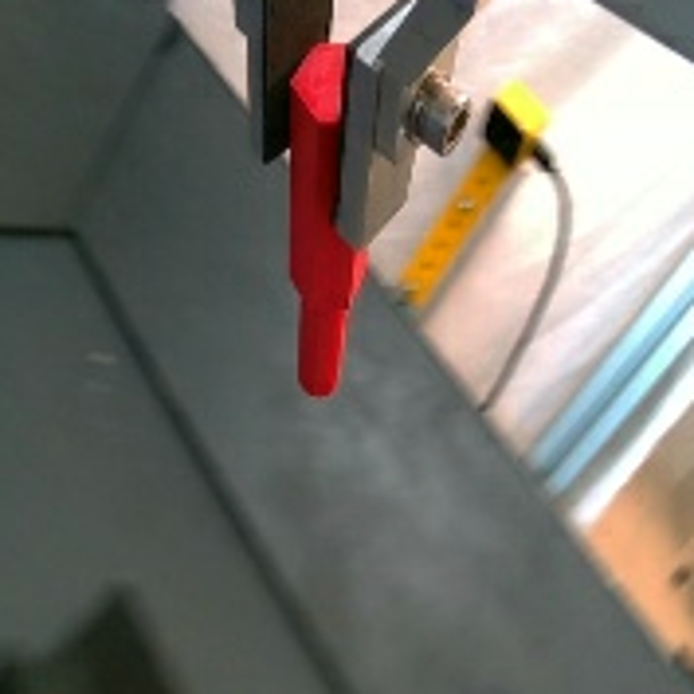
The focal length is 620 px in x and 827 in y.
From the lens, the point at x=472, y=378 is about 24.6 in away.
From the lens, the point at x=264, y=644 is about 17.4 in away.
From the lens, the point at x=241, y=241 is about 22.3 in away.
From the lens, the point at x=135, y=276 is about 21.6 in away.
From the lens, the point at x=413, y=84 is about 4.1 in away.
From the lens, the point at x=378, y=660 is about 18.4 in away.
